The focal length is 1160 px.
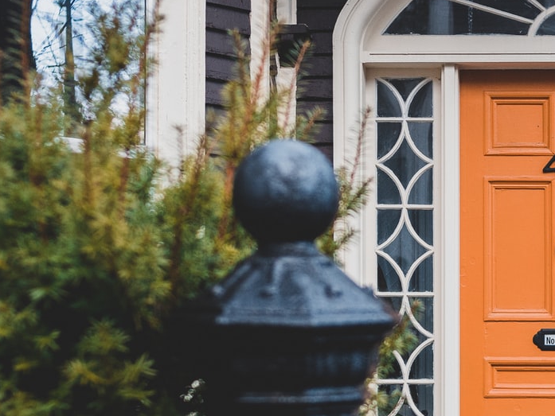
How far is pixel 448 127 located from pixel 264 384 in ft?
13.3

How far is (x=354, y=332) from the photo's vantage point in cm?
144

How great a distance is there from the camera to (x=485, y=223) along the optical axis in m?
5.42

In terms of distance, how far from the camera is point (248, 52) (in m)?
4.75

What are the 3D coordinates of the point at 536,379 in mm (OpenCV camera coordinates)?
(1224, 815, 5396)

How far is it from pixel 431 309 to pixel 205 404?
377 cm

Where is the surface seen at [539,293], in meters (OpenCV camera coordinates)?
(1.24, 0.41, 5.40)

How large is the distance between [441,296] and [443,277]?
0.28ft

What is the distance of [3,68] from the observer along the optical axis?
4.32 m

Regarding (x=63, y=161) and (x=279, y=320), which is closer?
(x=279, y=320)

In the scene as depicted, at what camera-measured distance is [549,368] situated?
5381 millimetres

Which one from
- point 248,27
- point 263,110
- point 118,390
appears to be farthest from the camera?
point 248,27

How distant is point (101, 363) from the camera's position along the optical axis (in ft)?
5.57

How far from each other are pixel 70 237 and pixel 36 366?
0.65 feet

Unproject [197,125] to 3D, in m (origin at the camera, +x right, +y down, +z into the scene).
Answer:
(-0.31, -0.33, 4.61)

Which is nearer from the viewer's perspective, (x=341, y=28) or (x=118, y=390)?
(x=118, y=390)

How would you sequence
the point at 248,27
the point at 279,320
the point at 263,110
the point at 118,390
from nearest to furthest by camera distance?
1. the point at 279,320
2. the point at 118,390
3. the point at 263,110
4. the point at 248,27

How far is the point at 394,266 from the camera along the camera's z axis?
215 inches

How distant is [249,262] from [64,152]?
45 centimetres

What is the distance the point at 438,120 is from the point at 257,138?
11.5ft

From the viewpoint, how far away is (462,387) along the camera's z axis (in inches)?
214

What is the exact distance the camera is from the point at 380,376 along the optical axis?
2.33 meters

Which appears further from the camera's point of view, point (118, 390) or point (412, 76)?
point (412, 76)
